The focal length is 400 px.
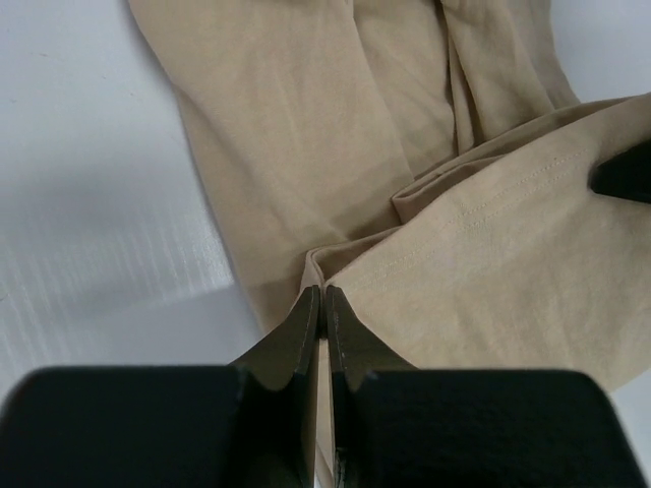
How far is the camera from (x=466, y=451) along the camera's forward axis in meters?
0.03

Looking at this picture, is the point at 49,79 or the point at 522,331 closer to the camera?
the point at 49,79

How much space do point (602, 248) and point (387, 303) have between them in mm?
118

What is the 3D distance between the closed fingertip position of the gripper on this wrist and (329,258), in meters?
0.02

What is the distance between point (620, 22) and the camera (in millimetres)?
255

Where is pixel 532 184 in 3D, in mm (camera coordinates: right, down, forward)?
(93, -30, 180)

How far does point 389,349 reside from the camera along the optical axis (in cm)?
8.9

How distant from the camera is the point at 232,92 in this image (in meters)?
0.16

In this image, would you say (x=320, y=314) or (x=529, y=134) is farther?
(x=529, y=134)

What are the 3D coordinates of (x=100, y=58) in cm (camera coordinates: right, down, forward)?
(-8.7, -7.4, 15.1)

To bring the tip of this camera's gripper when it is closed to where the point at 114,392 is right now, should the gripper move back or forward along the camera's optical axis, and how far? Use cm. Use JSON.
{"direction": "back", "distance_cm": 11.7}

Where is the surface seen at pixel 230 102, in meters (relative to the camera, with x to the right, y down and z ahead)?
(-0.039, -0.059, 0.158)

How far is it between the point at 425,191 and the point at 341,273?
6.0cm

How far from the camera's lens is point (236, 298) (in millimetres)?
171

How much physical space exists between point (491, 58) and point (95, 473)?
0.719 ft

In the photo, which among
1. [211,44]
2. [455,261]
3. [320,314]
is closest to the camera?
[320,314]

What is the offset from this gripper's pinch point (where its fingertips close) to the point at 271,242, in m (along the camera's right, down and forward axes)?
(-0.022, -0.020, 0.016)

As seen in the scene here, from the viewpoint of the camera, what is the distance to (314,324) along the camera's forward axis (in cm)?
10.7

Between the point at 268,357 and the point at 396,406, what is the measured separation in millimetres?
55

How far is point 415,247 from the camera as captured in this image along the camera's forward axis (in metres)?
0.17

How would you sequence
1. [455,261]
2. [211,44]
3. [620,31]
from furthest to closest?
[620,31], [455,261], [211,44]

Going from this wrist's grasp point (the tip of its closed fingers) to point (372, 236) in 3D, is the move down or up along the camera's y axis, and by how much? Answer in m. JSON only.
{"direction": "up", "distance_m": 0.023}

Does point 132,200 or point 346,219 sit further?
point 346,219

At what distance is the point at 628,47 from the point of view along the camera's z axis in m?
0.26

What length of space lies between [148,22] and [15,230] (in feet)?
0.30

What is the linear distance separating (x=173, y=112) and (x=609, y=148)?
0.634ft

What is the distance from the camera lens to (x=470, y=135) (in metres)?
0.20
